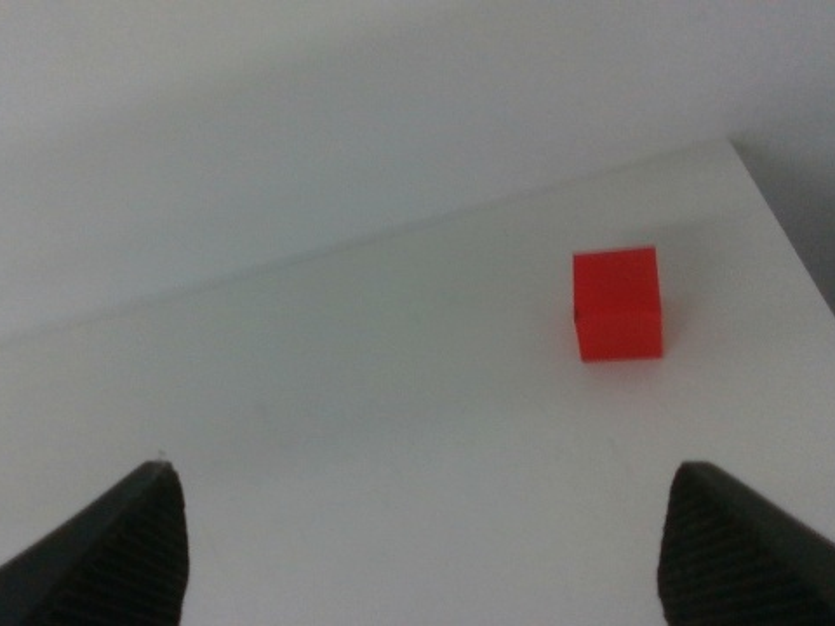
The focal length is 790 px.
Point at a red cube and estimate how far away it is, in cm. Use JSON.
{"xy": [618, 315], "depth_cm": 47.3}
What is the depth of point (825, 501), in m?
0.428
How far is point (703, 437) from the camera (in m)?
0.468
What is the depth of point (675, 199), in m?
0.585
